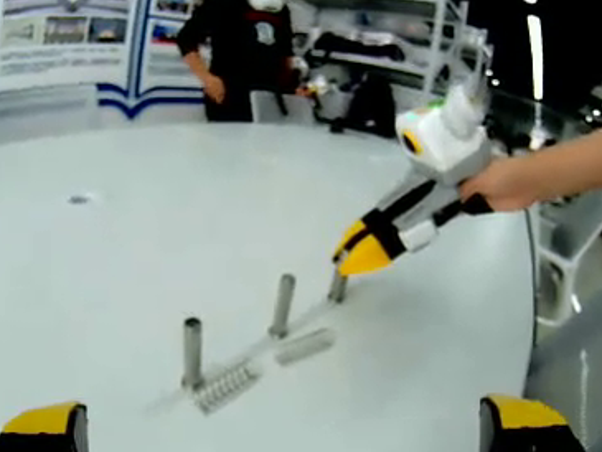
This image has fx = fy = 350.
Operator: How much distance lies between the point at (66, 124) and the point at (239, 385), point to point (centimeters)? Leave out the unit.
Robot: 101.4
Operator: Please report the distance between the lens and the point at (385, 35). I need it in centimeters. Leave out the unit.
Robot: 228.9
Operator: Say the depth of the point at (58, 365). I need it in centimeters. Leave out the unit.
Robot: 19.7
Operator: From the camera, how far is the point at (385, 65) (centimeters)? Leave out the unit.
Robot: 220.4
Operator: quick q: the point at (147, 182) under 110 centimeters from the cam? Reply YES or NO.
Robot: YES.
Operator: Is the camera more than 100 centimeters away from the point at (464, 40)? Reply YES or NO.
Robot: YES.
